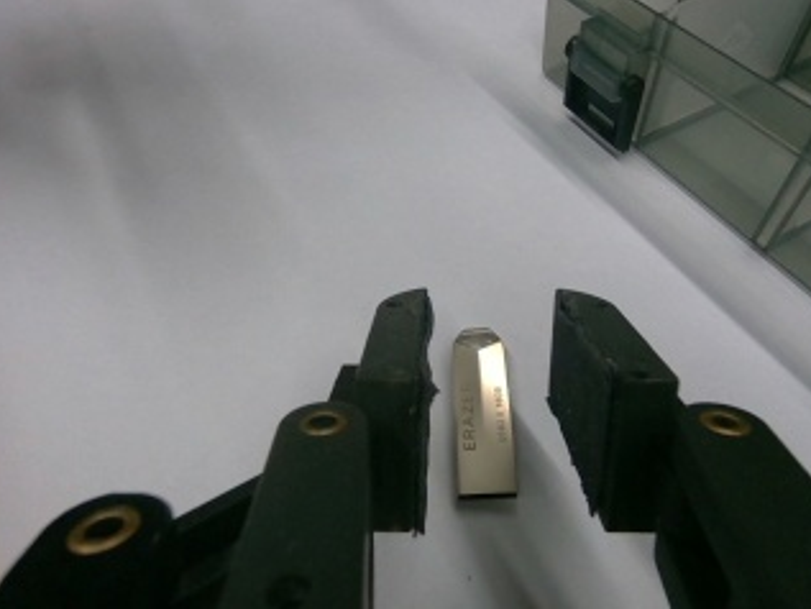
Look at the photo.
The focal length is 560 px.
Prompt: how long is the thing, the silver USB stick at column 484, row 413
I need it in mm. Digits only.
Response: 37

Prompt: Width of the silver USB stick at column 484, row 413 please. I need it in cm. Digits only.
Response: 1.2

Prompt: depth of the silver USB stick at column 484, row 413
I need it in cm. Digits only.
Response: 11.9

